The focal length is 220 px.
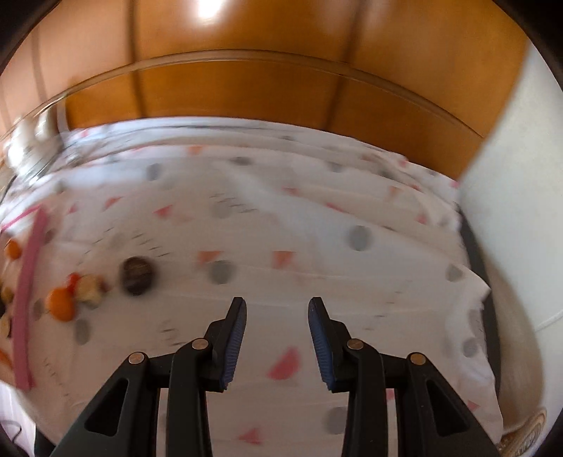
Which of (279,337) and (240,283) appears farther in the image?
(240,283)

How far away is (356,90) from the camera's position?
29.3cm

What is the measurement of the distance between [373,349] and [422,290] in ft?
0.702

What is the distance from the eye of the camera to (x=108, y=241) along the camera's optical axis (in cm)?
22.5

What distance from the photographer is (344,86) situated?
291 mm

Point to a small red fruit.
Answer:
(73, 280)

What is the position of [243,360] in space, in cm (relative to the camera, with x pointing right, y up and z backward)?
(-3.2, -10.9, -18.2)

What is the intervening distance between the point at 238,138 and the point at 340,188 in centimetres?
19.5

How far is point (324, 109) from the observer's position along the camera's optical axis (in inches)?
13.29

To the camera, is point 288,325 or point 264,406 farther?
point 288,325

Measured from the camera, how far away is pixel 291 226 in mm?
272

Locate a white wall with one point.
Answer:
(510, 176)

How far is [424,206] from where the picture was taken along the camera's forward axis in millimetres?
302

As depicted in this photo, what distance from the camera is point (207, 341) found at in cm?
7.7

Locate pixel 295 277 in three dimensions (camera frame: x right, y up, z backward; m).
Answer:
(0.020, -0.036, -0.236)

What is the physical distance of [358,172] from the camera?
0.984 ft

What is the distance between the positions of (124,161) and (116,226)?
0.127 metres

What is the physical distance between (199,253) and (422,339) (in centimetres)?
29.2

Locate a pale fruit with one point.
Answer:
[90, 288]

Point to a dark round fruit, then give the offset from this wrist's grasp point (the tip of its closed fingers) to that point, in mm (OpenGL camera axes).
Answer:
(136,275), offset (-147, 5, -60)

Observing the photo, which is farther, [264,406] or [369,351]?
[264,406]
